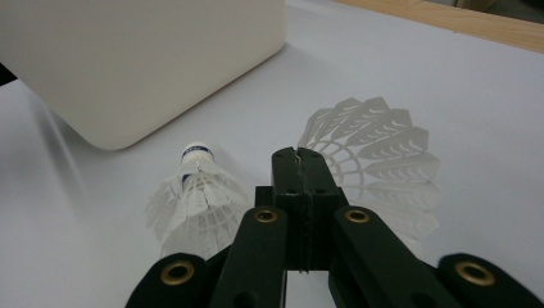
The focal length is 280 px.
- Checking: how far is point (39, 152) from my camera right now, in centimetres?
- 28.6 cm
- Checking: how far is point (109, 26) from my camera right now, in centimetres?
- 19.3 cm
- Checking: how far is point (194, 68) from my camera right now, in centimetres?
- 25.5 cm
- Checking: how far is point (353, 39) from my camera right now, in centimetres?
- 32.1 cm
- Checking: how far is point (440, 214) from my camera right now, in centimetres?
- 17.6 cm
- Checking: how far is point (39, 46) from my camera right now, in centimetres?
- 17.6 cm
